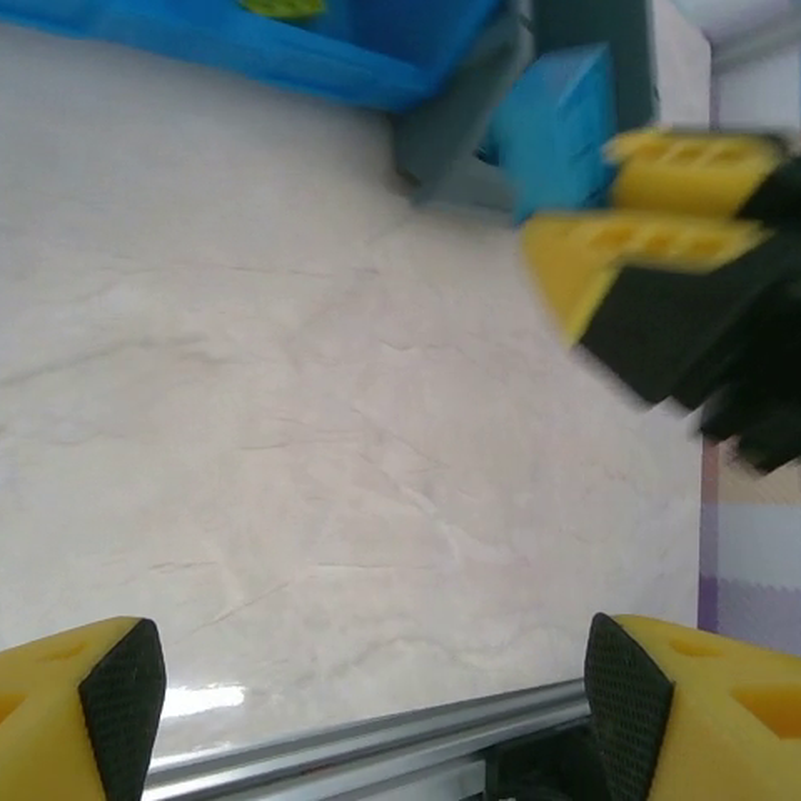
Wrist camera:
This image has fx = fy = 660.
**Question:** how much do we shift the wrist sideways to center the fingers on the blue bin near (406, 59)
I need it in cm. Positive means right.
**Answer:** +2.2

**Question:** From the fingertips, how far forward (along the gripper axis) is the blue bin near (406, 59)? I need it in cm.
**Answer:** 36.2

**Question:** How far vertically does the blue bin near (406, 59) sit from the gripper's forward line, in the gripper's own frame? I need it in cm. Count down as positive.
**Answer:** -8.6

